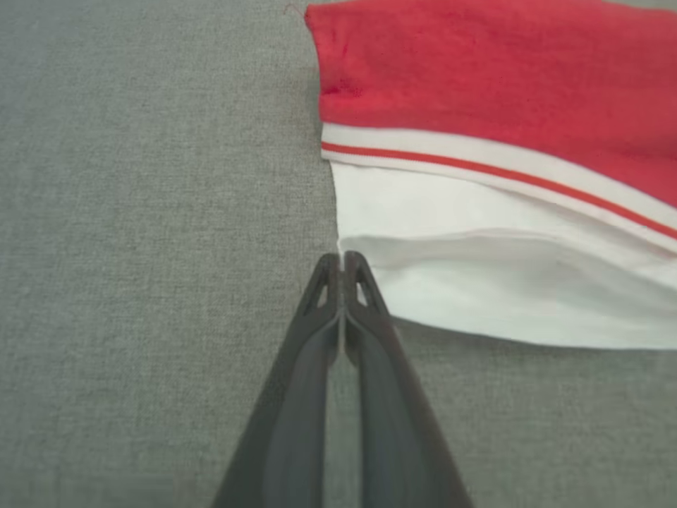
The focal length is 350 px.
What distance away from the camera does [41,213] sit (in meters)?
0.14

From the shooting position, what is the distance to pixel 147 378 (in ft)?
0.40

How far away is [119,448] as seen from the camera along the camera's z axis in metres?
0.12

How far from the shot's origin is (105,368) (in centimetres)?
12.4

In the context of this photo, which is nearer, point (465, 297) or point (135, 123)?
point (465, 297)

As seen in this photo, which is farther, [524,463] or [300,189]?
[300,189]

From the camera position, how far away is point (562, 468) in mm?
120

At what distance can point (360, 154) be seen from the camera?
5.98 inches

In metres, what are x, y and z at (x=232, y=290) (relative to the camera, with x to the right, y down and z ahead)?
(-0.042, 0.014, 0.135)

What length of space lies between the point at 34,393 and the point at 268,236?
103 millimetres

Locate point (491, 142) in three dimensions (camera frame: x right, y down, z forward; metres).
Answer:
(0.063, -0.046, 0.142)

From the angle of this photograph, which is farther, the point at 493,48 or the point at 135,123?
the point at 135,123

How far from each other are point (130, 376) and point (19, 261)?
7.2 cm

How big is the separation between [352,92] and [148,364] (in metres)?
0.13

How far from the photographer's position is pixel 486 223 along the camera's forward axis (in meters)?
0.14

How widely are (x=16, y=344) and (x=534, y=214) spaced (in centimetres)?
21.2

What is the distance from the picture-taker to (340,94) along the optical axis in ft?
0.47

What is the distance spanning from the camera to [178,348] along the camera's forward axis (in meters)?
0.13

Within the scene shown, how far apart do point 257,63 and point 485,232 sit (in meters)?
0.15

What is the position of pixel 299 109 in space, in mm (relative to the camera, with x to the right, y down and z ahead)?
(-20, -73, 170)

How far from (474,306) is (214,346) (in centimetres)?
10.1
